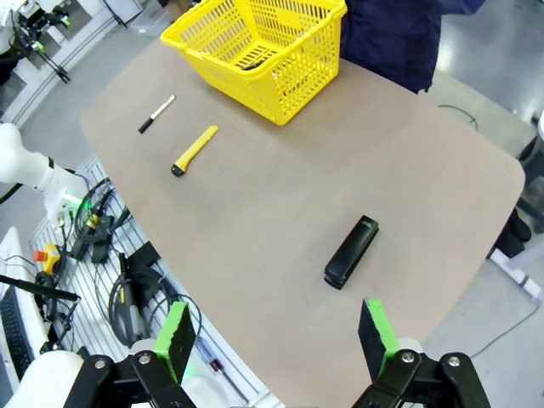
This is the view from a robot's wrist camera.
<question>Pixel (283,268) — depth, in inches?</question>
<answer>20.9</answer>
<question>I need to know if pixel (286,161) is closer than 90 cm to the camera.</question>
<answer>yes</answer>
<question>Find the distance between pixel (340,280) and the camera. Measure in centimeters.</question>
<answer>43.2</answer>
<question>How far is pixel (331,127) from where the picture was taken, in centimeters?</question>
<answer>58.4</answer>
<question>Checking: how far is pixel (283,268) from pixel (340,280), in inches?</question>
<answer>4.9</answer>
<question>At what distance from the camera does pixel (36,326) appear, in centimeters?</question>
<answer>65.2</answer>
